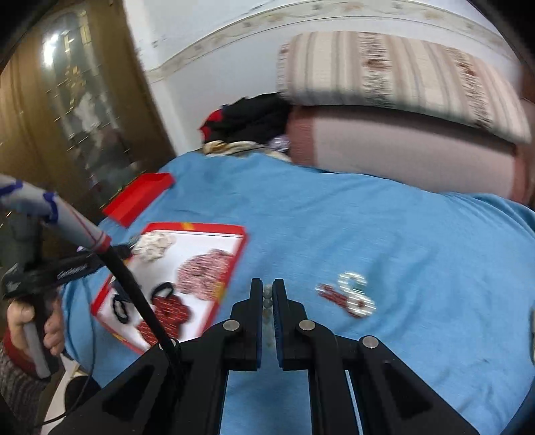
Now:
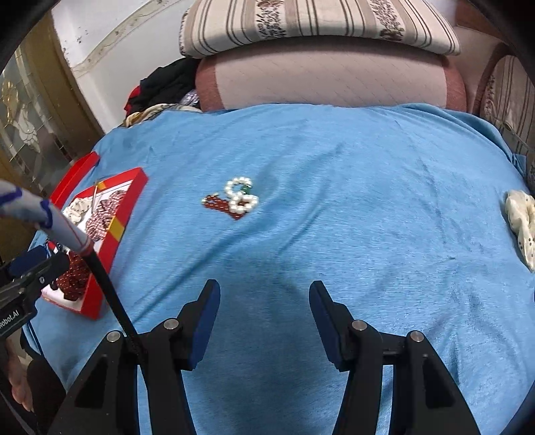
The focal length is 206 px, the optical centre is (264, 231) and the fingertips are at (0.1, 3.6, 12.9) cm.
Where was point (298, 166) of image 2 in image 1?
[403, 274]
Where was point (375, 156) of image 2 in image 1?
[455, 265]
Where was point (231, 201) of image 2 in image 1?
[349, 300]
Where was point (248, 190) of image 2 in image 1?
[363, 290]
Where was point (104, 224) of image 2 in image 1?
[206, 286]
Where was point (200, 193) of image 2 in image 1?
[314, 279]
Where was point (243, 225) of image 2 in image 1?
[363, 329]
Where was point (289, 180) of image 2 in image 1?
[396, 289]
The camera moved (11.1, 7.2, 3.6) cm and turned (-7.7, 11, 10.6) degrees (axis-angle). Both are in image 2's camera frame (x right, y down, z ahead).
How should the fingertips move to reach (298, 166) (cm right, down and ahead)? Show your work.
Match in image 1: (403, 274)
Lens distortion: too large to triangulate
Depth by eye ~ 24.6 cm
Right of the camera ~ 4.3 cm
Down from the camera ~ -8.1 cm
Offset = (right, down, depth) - fingertips = (4.3, -8.1, 24.6) - (0.1, 3.6, 12.9) = (4.2, -11.7, 11.7) cm
Is that point where the fingertips would close? no
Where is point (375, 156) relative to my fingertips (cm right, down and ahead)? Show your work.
Match in image 1: (455, 265)
Lens distortion: too large to triangulate
Depth by eye ~ 24.3 cm
Right of the camera ~ 15.5 cm
Down from the camera ~ -10.5 cm
Offset = (right, down, depth) - fingertips = (15.5, -10.5, 24.3) - (0.1, 3.6, 12.9) = (15.4, -14.1, 11.4) cm
Is that point where the fingertips would close? no
